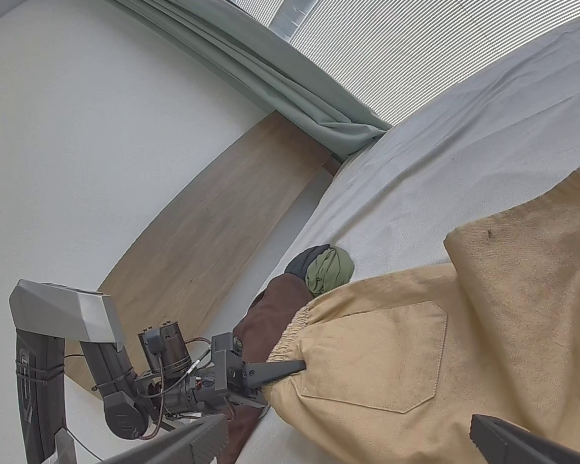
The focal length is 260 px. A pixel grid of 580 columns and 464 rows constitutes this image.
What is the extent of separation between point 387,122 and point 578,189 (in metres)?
1.20

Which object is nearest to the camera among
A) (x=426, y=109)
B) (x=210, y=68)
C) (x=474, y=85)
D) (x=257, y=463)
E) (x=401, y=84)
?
(x=257, y=463)

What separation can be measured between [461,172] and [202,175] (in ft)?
3.27

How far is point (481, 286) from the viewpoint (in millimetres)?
170

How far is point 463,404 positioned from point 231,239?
3.269 feet

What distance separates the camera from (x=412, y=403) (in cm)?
15.3

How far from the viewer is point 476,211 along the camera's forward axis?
287 millimetres

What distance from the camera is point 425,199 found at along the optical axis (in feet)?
1.39

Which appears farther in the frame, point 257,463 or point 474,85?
point 474,85

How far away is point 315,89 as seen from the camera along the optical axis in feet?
3.96

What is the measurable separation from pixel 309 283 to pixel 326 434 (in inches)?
13.68

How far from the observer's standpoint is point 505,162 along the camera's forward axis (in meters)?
0.30

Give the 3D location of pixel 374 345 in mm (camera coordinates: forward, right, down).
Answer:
(232, 81, 110)

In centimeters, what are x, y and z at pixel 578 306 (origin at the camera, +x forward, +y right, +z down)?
(11.1, 20.3, 4.3)

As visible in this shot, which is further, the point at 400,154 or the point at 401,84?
the point at 401,84

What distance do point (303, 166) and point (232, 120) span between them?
428mm

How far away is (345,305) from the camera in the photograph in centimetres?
31.5

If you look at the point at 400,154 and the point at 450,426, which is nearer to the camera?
the point at 450,426

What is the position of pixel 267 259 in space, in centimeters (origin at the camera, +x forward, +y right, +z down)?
(110.5, -9.3, 11.0)

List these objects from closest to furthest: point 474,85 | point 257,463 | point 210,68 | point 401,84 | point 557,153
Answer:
point 557,153
point 257,463
point 474,85
point 401,84
point 210,68

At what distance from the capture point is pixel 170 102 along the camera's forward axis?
1238 millimetres

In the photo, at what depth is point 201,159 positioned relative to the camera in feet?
3.88

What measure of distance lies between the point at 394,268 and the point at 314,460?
0.915ft
